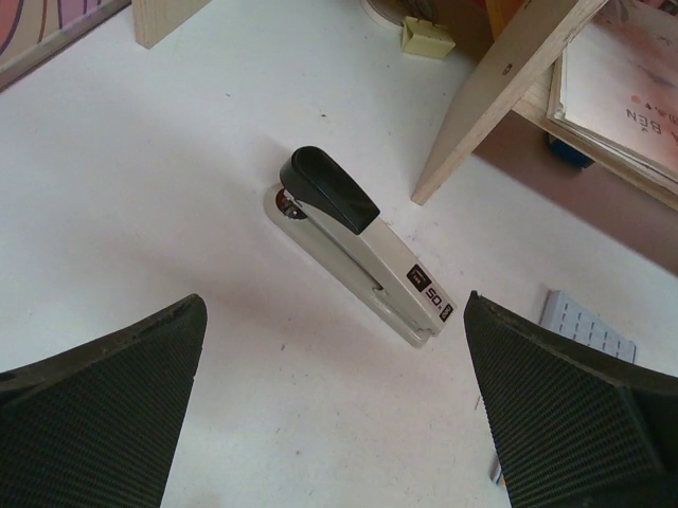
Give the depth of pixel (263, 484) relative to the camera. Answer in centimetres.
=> Depth: 22.1 centimetres.
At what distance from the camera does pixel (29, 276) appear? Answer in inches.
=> 9.0 inches from the camera.
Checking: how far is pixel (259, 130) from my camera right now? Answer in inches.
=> About 12.8 inches.
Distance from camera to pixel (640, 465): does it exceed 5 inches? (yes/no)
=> No.
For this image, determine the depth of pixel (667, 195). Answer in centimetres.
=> 25.0 centimetres from the camera.
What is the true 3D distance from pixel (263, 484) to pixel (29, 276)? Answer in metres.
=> Just about 0.172 metres.
